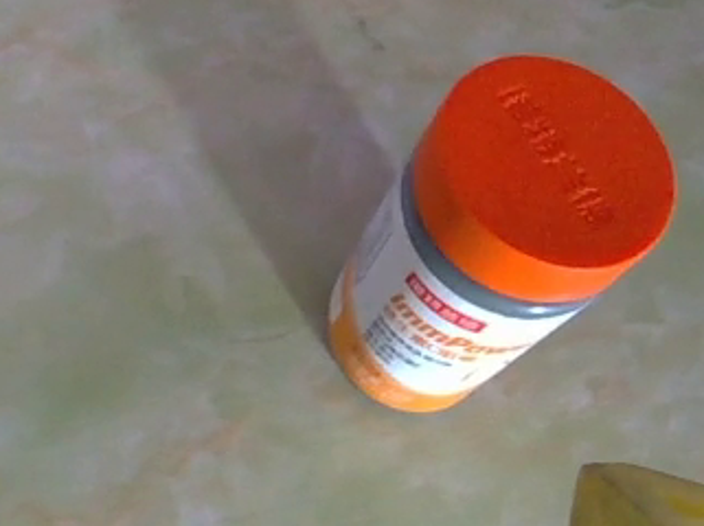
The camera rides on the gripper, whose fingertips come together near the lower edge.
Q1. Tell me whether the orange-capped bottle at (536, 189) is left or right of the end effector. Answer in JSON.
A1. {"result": "right"}

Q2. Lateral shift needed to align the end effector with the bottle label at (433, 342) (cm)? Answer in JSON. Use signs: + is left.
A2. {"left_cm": -3.8}

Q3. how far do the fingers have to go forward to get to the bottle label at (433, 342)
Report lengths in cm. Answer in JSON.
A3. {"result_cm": 10.2}

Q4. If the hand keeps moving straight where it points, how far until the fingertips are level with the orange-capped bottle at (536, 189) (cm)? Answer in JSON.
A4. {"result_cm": 8.5}

